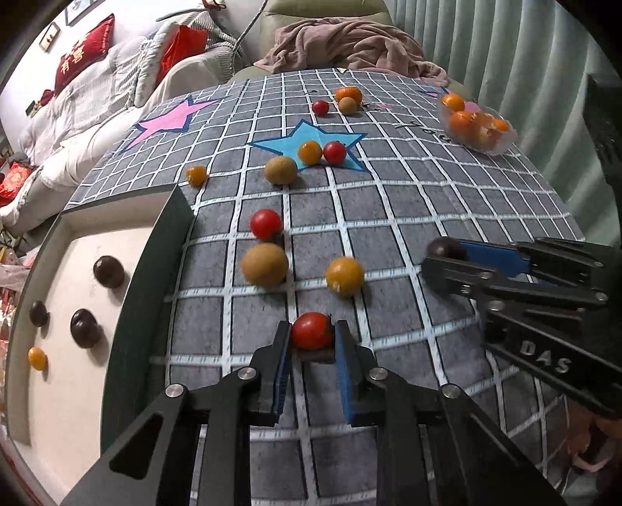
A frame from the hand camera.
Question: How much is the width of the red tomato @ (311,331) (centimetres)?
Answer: roughly 2.0 cm

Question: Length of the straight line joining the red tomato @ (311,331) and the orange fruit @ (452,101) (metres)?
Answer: roughly 0.342 m

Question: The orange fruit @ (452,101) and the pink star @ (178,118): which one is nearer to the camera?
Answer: the orange fruit

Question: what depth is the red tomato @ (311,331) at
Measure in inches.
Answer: roughly 4.4 in

